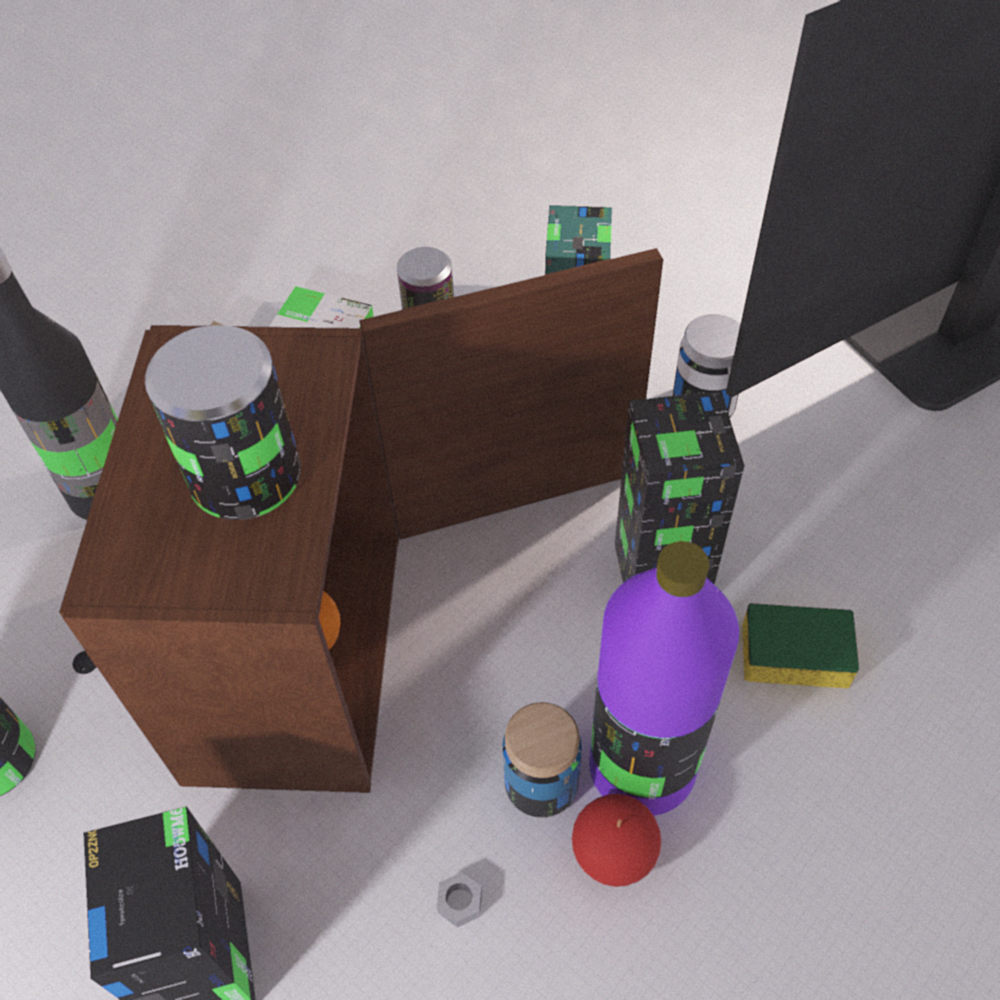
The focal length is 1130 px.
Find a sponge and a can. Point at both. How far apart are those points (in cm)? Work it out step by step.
Sponge: pixel (799, 645), depth ≈ 94.4 cm
Can: pixel (225, 420), depth ≈ 65.0 cm
Gap across the image ≈ 44.0 cm
Depth gap = 94.4 - 65.0 = 29.4 cm
Total distance = √(gap across the image² + depth gap²) = √(44.0² + 29.4²) = 52.9 cm
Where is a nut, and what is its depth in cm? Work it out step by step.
Location: (456, 885)
Edges: (456, 926), (462, 873)
Size in pixels = √((462 - 456)² + (926 - 873)²) = 53 px
Actual size ≈ 3.8 cm
Depth = focal length × actual size / size in pixels = 1130 × 3.8 / 53 = 81.0 cm
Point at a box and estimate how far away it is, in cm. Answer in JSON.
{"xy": [676, 479], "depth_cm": 84.6}
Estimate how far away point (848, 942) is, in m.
0.842
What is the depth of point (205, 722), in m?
0.816
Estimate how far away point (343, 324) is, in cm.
118.5
